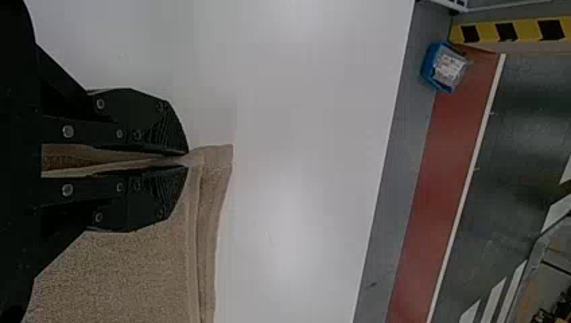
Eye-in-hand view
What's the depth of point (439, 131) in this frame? 2087 millimeters.
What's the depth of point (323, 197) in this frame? 361 millimeters.
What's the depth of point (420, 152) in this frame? 2019 millimeters.
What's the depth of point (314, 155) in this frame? 332 millimeters.
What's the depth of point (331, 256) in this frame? 406 millimeters.
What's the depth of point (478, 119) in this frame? 2422 millimeters.
